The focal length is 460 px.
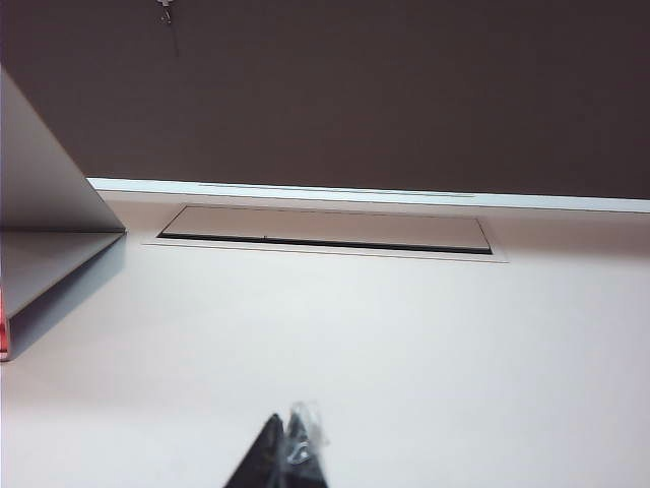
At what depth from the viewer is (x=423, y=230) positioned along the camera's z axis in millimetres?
550

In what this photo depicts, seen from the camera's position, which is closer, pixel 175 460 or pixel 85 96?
pixel 175 460

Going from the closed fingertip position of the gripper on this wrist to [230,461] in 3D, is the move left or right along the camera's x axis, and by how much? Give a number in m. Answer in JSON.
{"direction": "left", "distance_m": 0.050}

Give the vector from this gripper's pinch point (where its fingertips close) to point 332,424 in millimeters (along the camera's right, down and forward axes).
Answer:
(10, 78, 199)

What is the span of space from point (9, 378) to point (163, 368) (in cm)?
10.5

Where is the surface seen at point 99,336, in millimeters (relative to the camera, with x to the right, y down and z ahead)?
(-185, 75, 371)

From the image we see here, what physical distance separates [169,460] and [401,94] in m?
0.446

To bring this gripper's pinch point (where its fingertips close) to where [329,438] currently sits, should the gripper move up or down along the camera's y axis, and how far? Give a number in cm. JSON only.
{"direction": "down", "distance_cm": 8.3}

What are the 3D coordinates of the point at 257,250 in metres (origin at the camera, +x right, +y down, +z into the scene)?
(-0.080, 0.009, 0.503)

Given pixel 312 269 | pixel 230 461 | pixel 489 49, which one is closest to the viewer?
pixel 230 461

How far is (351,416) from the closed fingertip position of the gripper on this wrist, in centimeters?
21.9

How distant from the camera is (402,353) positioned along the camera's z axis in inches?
14.06

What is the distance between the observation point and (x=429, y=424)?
0.296 m

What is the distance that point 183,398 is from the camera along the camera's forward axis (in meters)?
0.313

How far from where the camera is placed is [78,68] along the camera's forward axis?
570 mm

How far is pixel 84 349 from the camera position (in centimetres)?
35.6

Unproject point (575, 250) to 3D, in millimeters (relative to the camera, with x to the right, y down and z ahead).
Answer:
(270, 9, 512)

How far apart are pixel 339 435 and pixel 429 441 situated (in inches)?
2.15

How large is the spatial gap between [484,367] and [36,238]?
475 millimetres

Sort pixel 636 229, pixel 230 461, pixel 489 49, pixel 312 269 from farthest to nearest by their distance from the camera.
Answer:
pixel 636 229, pixel 489 49, pixel 312 269, pixel 230 461

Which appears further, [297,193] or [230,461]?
[297,193]

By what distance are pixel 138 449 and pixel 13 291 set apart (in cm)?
20.2

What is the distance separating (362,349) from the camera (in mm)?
360

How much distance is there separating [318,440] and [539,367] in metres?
0.176

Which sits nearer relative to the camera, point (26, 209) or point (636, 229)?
point (26, 209)

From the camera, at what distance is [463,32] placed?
0.509m

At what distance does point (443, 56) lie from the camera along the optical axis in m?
0.523
